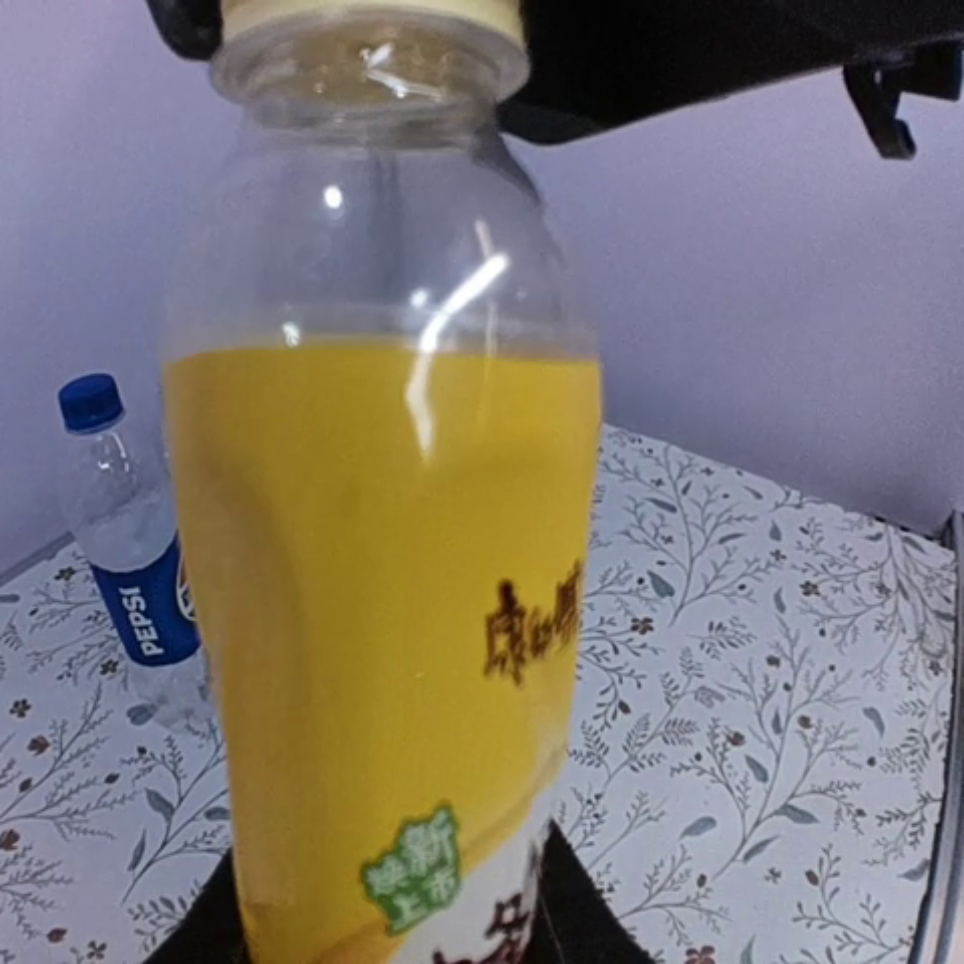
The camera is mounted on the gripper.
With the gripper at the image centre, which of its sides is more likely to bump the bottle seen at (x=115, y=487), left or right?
left
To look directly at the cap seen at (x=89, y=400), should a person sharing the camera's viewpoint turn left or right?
left
